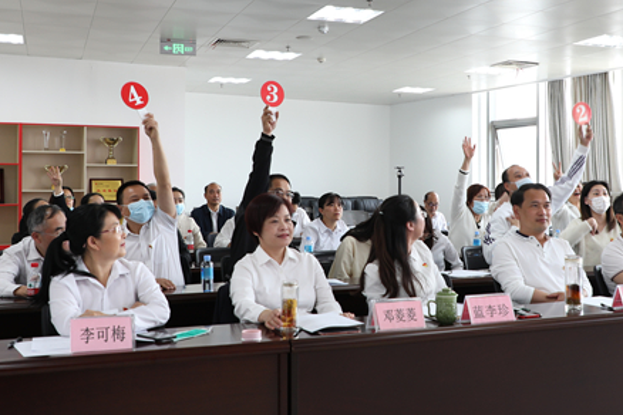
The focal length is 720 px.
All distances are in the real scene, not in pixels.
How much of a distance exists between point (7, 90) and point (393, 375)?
824 centimetres

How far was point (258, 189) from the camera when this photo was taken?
12.6ft

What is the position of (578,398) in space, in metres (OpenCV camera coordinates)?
(1.06, 0.76, 2.79)

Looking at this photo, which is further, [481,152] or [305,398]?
[481,152]

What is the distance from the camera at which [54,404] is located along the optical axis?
225 centimetres

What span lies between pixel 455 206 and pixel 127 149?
5222 millimetres

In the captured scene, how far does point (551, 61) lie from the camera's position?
373 inches

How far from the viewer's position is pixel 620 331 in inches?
112

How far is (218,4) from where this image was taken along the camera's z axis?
22.2ft

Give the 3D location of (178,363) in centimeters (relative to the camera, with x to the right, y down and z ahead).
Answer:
(-41, 48, 234)

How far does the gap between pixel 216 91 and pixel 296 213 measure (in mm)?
7065

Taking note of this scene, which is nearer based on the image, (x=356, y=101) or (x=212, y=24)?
(x=212, y=24)

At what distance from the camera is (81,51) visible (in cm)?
910

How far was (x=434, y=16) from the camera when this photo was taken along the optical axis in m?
7.05

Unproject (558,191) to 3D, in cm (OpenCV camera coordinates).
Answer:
(180, -12, 509)

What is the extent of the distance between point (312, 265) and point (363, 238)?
22.5 inches

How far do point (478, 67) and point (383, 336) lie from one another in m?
8.19

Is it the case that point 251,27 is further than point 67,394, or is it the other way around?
point 251,27

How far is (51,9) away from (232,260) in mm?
4361

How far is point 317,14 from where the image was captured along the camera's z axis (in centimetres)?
706

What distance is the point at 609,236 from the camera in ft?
16.0

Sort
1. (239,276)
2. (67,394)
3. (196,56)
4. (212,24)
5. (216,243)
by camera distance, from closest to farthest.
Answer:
(67,394)
(239,276)
(216,243)
(212,24)
(196,56)

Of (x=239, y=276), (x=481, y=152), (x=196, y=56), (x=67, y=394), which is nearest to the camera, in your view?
(x=67, y=394)
